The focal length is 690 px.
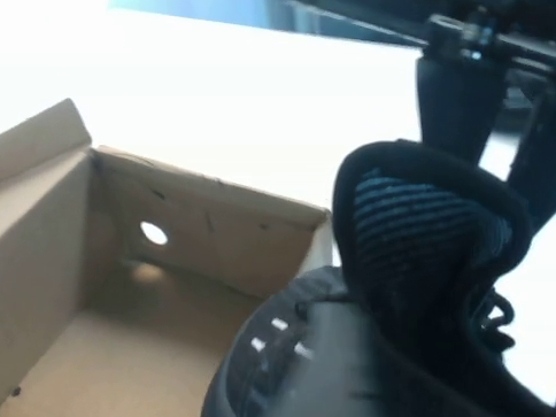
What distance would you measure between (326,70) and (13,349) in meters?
0.49

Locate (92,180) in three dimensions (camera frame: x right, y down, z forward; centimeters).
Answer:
(-15.4, -2.3, 57.9)

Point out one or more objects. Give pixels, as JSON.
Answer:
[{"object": "heel collar", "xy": [425, 240]}]

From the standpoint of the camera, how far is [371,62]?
0.84 meters

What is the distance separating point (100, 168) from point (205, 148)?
0.19 m

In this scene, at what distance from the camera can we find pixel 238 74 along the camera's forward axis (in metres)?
0.85

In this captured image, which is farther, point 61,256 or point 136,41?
point 136,41

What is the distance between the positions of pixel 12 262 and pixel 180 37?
1.621 feet

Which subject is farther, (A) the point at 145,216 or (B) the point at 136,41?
(B) the point at 136,41

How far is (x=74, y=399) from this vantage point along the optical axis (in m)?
0.54

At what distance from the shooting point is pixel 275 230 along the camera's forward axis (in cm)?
52.0

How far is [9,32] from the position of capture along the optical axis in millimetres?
826

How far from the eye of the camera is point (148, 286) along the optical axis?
2.014 ft

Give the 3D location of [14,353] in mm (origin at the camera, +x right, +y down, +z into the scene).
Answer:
(-203, 112, 537)

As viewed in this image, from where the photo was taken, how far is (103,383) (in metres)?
0.55

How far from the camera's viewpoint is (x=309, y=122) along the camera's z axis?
2.521ft

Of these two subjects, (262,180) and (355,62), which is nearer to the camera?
(262,180)

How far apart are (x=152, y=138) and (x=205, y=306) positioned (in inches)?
9.82
